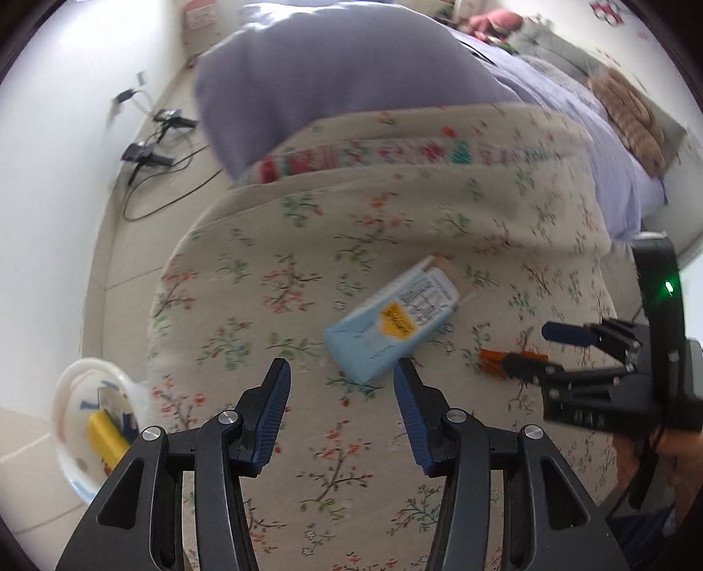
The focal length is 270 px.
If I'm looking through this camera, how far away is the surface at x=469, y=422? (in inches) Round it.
Close to 3 in.

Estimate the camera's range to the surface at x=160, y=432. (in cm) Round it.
The surface at x=160, y=432 sits about 6 cm away.

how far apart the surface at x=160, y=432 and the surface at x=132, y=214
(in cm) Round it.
Approximately 97 cm.

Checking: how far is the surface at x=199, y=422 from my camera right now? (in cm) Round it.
Close to 18 cm.

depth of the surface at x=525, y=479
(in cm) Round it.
It's about 5 cm away.

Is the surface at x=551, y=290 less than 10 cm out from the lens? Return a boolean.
False

